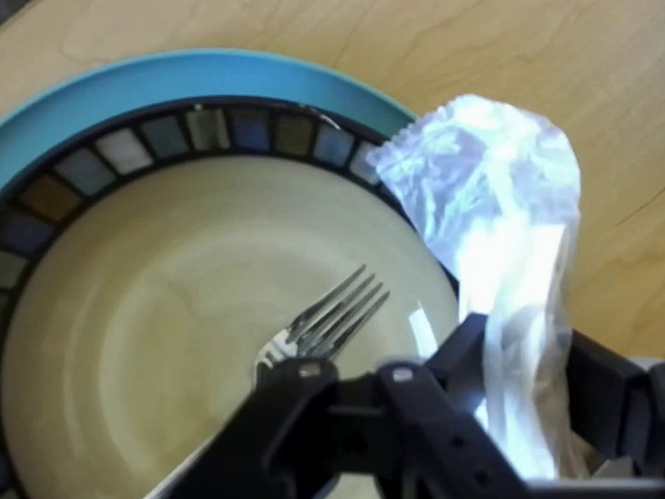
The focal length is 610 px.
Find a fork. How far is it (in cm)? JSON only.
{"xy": [321, 330], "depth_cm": 25.9}
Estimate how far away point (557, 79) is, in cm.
28.6
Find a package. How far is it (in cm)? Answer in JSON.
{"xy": [476, 169], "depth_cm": 17.4}
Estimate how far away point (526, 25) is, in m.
0.283
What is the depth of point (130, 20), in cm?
25.7
